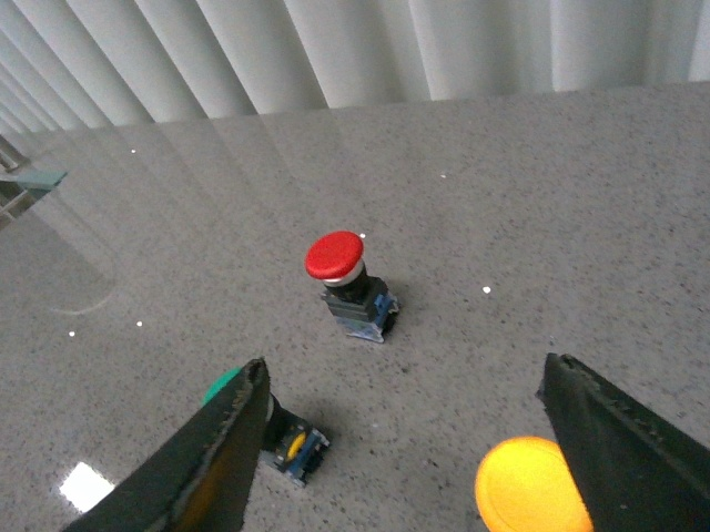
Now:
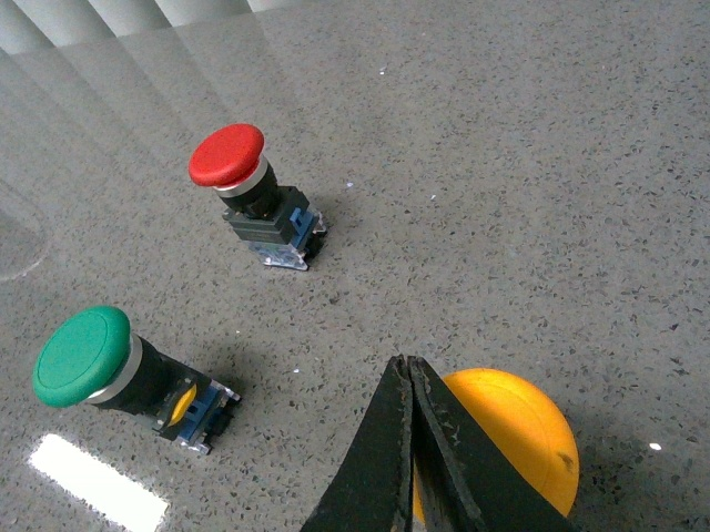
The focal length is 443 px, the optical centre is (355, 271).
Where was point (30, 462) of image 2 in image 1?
hidden
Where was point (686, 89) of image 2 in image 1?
[697, 216]
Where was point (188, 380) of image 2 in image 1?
[300, 427]
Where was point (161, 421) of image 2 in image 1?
[281, 457]
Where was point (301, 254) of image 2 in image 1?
[380, 330]
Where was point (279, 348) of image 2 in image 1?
[360, 405]
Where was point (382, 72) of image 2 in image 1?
[443, 175]
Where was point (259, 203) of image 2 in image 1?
[355, 292]
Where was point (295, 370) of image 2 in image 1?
[374, 425]
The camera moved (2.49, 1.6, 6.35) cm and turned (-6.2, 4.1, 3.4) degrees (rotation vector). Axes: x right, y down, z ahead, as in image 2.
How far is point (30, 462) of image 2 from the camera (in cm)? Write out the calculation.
Match in image 1: hidden, so can't triangulate
Depth by eye ~ 23.3 cm
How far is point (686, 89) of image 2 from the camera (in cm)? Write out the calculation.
Match in image 1: (697, 216)
Lens distortion: small
Without the rotation = (697, 216) rotated by (6.2, -4.1, -3.4) degrees = (650, 152)
Disparity in y = 152 - 89 = 63 px
Pixels from centre = 152 - 271 = -119 px
Depth = (focal length * move down - pixels from centre * move ahead) / disparity = (443 * 1.6 - (-119) * 6.35) / 63 = (708.8 - (-755.65)) / 63 = 1464.45 / 63 = 23.2 cm
